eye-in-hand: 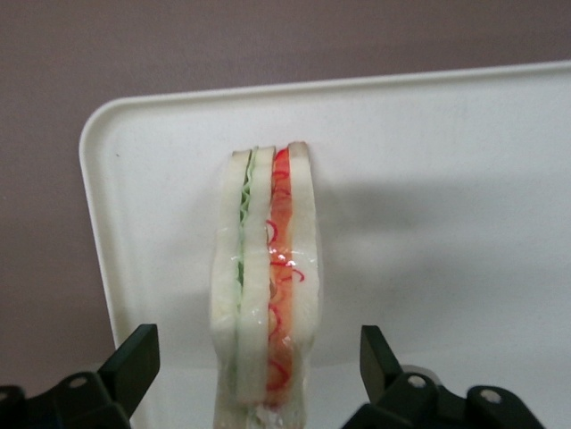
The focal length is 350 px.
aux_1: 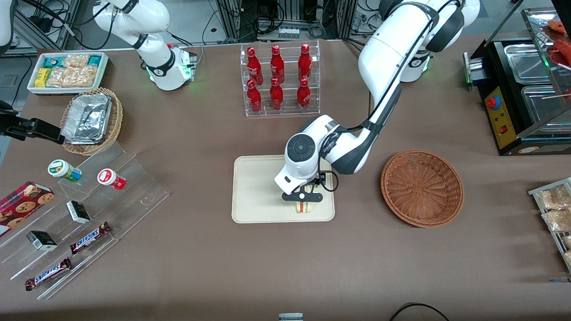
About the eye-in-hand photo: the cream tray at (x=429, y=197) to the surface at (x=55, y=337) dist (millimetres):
274
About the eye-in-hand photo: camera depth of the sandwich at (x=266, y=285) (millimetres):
144
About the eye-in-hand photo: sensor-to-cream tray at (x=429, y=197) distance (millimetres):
215
